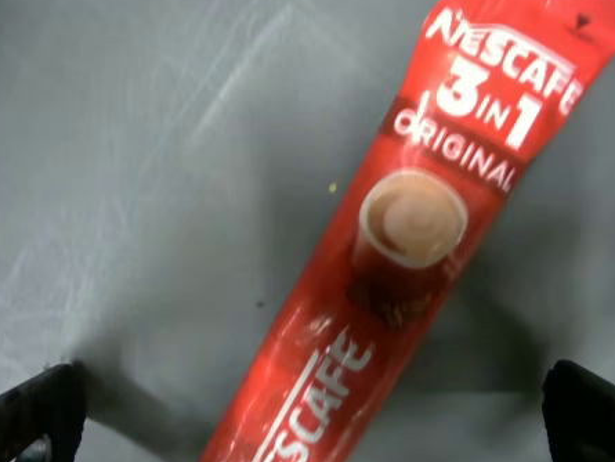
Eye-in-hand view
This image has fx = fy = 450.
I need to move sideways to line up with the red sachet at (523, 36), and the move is 0.03 meters right.
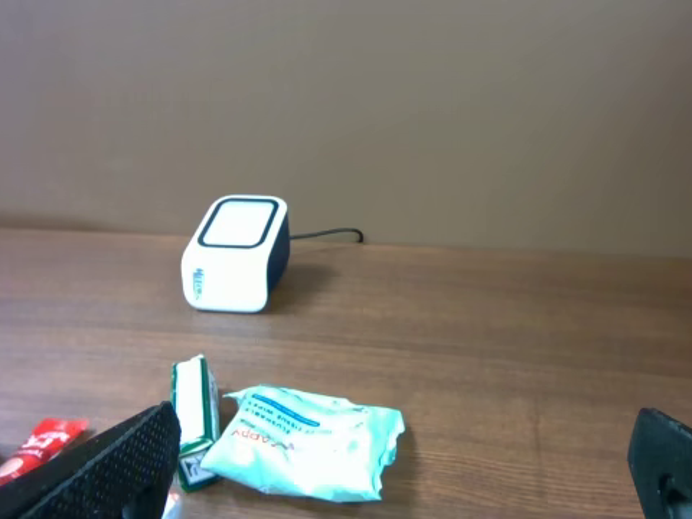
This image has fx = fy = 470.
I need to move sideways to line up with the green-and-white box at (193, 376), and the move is 0.15 meters left.
